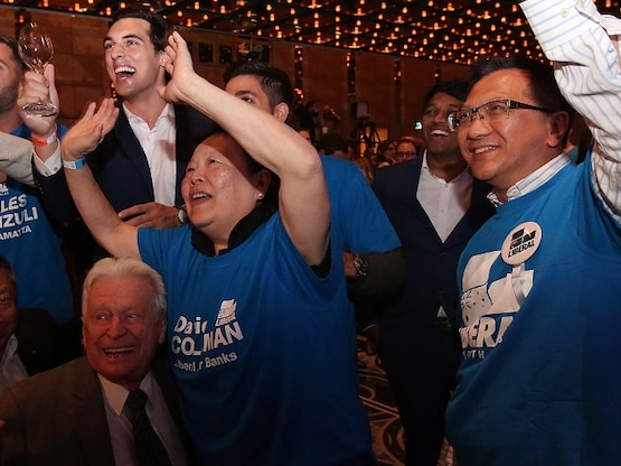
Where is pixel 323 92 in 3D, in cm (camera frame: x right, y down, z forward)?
(35, -385, 1663)

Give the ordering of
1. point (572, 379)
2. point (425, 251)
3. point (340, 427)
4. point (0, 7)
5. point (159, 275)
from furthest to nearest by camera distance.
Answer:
point (0, 7)
point (425, 251)
point (159, 275)
point (340, 427)
point (572, 379)

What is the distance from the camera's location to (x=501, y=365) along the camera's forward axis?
1.33 meters

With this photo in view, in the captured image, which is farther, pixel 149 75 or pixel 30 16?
pixel 30 16

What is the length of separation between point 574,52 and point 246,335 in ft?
2.85

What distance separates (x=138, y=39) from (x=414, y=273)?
1.29m

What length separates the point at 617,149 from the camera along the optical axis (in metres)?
1.08

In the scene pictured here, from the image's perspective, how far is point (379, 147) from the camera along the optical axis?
9437 millimetres

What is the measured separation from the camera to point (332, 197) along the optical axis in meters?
1.86

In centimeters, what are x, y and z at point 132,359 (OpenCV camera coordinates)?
(-49, 35, 164)

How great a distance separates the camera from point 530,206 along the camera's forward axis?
1.36 m

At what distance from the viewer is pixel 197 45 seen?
44.9ft

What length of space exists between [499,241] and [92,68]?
1272cm

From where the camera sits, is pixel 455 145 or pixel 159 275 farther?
pixel 455 145

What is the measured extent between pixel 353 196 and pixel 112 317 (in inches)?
31.2

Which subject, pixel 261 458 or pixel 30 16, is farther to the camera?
pixel 30 16

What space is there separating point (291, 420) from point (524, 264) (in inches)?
24.4

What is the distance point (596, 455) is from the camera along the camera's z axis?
1233 millimetres

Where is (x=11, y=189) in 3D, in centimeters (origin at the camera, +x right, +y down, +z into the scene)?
(-112, -16, 218)

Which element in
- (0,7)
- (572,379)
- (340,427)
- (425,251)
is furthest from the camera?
(0,7)

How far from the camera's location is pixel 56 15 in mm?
11684

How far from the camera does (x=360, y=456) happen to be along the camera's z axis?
1519 mm

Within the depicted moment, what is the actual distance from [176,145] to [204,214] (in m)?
0.63
